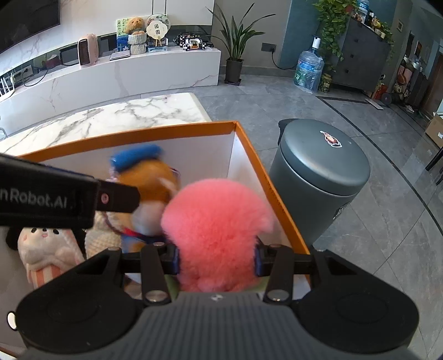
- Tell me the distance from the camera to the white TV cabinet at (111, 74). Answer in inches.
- ~46.0 inches
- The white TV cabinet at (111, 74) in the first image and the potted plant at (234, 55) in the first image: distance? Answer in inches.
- ~39.0 inches
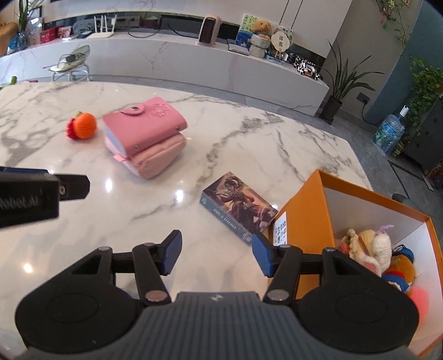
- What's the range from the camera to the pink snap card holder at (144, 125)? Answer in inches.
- ~10.1 inches
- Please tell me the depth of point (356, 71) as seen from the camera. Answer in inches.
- ~47.6 inches
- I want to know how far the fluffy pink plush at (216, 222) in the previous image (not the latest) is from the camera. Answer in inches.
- ~4.3 inches
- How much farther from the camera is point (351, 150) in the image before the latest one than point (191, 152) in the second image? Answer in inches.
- 4.2 inches
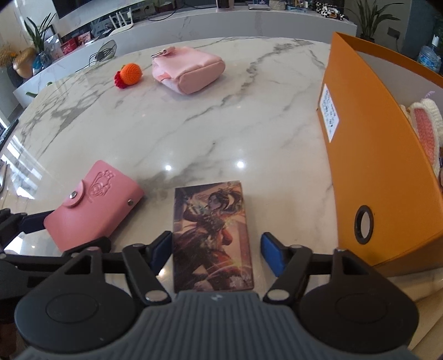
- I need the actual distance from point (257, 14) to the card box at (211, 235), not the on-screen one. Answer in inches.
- ~60.0 inches
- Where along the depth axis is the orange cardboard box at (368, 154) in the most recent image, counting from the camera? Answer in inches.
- ~4.6 inches
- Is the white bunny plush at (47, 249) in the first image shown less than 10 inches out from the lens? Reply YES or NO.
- YES
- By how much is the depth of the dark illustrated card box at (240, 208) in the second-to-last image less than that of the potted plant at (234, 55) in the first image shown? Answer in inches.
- 48.2 inches
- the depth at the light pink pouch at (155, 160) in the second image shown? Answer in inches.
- ~10.2 inches
